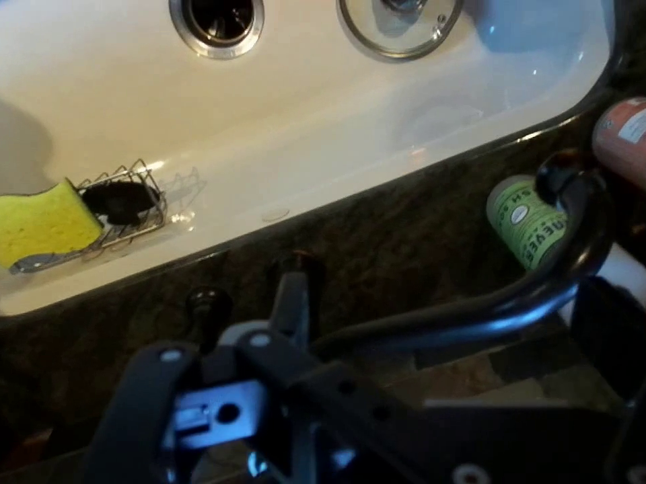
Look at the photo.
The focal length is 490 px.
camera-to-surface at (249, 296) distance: 53.3cm
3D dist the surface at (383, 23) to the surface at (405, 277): 32.5cm
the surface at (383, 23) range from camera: 61.8cm
